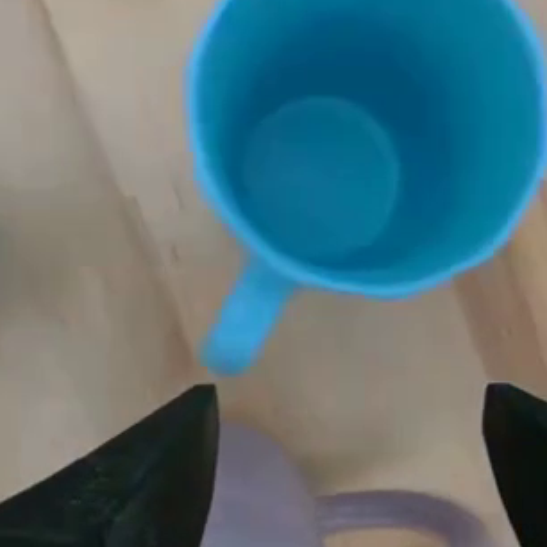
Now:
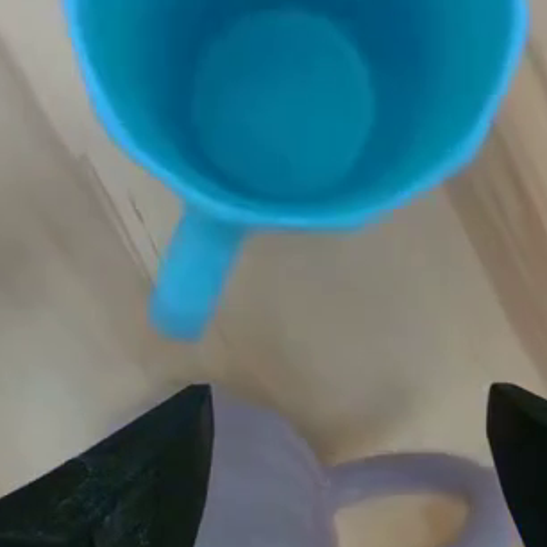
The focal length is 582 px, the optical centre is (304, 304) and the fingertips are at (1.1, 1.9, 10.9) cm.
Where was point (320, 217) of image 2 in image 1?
[363, 284]
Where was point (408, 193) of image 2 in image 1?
[447, 274]
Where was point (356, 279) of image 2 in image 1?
[363, 340]
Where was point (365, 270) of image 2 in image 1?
[372, 334]
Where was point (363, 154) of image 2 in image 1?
[388, 236]
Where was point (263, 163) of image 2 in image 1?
[296, 229]
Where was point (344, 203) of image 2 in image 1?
[383, 275]
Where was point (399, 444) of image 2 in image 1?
[384, 483]
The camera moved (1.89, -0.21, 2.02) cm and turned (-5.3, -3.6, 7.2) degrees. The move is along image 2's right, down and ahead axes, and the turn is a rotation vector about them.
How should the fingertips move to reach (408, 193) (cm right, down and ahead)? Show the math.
In image 1: (447, 274)
Lens distortion: small
Corrected for the turn = (447, 274) rotated by (5.3, 3.6, -7.2) degrees = (480, 198)
Parallax in x = 480 − 408 = 72 px
Pixels from centre = 480 − 304 = 176 px
Depth = (focal length × move right − pixels from centre × move ahead) ÷ parallax = (582 × 1.89 − 176 × 2.02) ÷ 72 = (1099.98 − 355.52) ÷ 72 = 744.46 ÷ 72 = 10.3 cm
Right of the camera = (x − centre x) × depth ÷ focal length = (408 − 304) × 10.3 ÷ 582 = 1.8 cm
Down from the camera = (y − centre y) × depth ÷ focal length = (193 − 304) × 10.3 ÷ 582 = -2.0 cm
Offset = (right, down, depth) − fingertips = (1.8, -2.0, 10.3) − (1.1, 1.9, 10.9) = (0.7, -3.9, -0.6) cm
Would the fingertips close on that exact spot? no
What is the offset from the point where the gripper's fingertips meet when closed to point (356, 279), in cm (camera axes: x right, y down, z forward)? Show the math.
In image 1: (363, 340)
Lens distortion: small
Corrected for the turn = (363, 340) rotated by (5.3, 3.6, -7.2) degrees = (401, 276)
Parallax in x = 401 − 356 = 45 px
Pixels from centre = 401 − 304 = 97 px
Depth = (focal length × move right − pixels from centre × move ahead) ÷ parallax = (582 × 1.89 − 97 × 2.02) ÷ 45 = (1099.98 − 195.94) ÷ 45 = 904.04 ÷ 45 = 20.1 cm
Right of the camera = (x − centre x) × depth ÷ focal length = (356 − 304) × 20.1 ÷ 582 = 1.8 cm
Down from the camera = (y − centre y) × depth ÷ focal length = (279 − 304) × 20.1 ÷ 582 = -0.9 cm
Offset = (right, down, depth) − fingertips = (1.8, -0.9, 20.1) − (1.1, 1.9, 10.9) = (0.7, -2.8, 9.2) cm
Would the fingertips close on that exact spot? no
